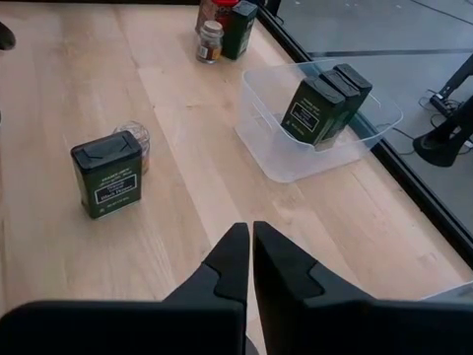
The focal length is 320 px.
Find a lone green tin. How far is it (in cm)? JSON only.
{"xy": [106, 177], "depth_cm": 29.0}
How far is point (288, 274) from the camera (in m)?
0.068
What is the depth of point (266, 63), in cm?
59.0
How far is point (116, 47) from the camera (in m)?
0.524
